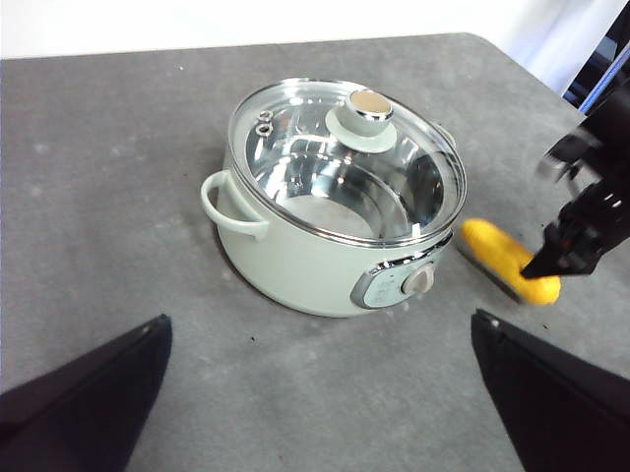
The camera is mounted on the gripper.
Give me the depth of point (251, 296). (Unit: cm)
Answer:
About 46.9 centimetres.
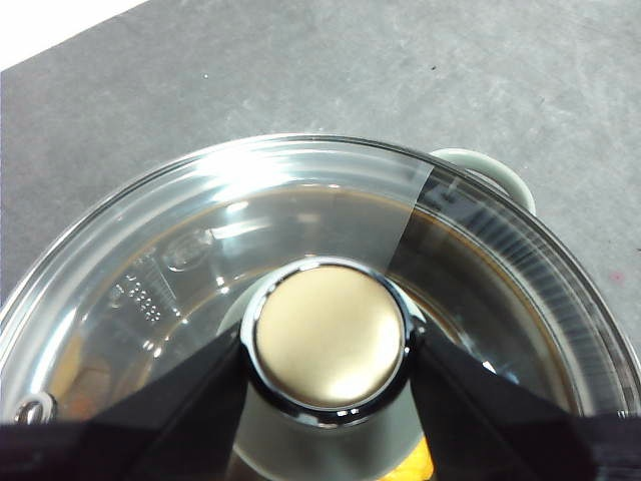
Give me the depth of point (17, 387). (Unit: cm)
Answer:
About 16.5 centimetres.
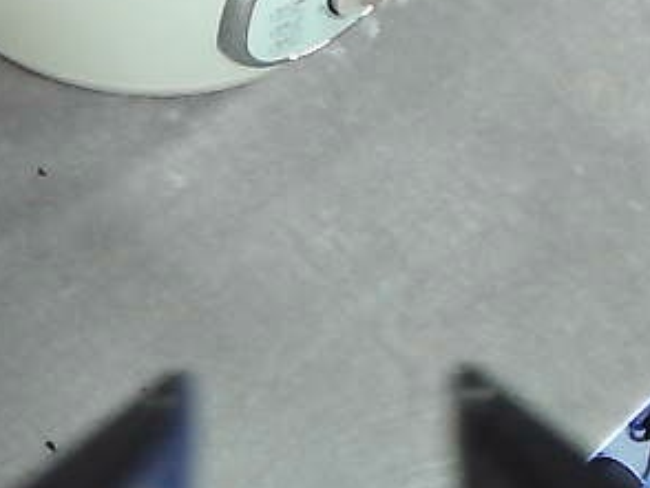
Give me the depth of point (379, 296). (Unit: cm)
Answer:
About 45.7 centimetres.
